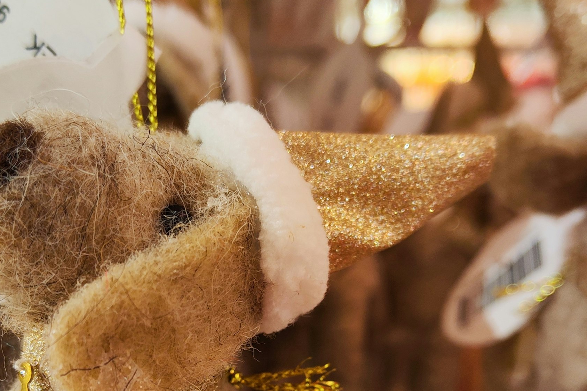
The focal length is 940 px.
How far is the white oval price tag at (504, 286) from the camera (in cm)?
20.5
